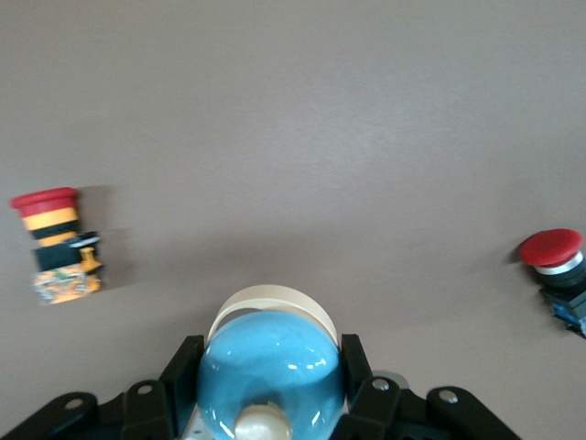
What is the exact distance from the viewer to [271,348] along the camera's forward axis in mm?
123

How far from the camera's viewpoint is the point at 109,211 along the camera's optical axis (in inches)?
10.41

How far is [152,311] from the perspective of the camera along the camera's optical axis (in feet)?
0.888

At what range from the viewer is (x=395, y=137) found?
0.262m

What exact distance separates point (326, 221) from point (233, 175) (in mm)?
77

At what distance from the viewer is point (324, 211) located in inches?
10.47

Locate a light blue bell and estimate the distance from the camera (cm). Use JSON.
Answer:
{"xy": [272, 378], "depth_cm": 12.0}

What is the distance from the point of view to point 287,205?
10.45 inches

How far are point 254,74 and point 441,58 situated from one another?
0.452 feet

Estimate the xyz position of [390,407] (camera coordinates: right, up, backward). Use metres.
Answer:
(0.027, -0.053, -0.101)

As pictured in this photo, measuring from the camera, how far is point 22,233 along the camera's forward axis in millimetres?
265

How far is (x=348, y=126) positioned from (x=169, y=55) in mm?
140

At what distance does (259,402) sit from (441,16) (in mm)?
277

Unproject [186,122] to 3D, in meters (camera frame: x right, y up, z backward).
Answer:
(-0.080, 0.073, -0.260)

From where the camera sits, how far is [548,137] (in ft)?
0.860

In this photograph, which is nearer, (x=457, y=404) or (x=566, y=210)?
(x=457, y=404)

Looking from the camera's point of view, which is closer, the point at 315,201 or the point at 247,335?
the point at 247,335

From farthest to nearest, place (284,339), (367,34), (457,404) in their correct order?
(367,34) > (284,339) > (457,404)
